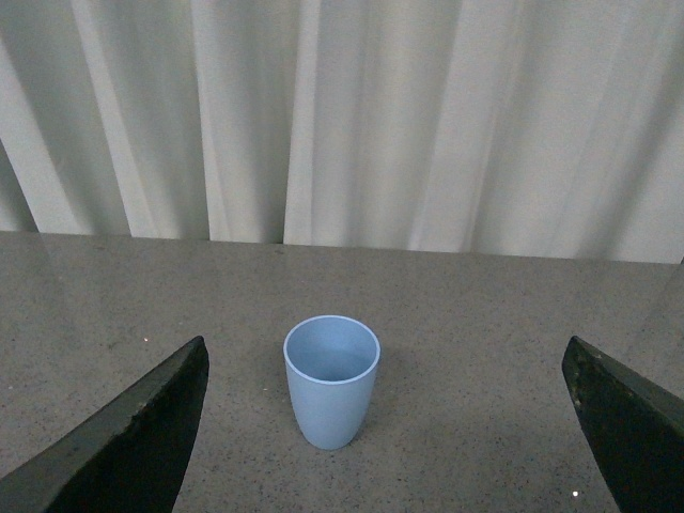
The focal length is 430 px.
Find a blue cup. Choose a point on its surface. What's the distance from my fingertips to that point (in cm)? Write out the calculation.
Where the fingertips would meet: at (378, 352), depth ≈ 10.2 cm
Blue cup: at (331, 352), depth ≈ 39.4 cm
Forward = object depth - fingertip depth = 39.4 - 10.2 = 29.2 cm
Right of the fingertips ≈ -1.8 cm
Down from the fingertips ≈ 6.1 cm
Straight-line distance = sqrt(forward^2 + right^2 + down^2) = sqrt(29.2^2 + (-1.8)^2 + 6.1^2) = 29.9 cm
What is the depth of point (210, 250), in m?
0.671
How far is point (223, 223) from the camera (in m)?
0.678
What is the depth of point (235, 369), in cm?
45.5
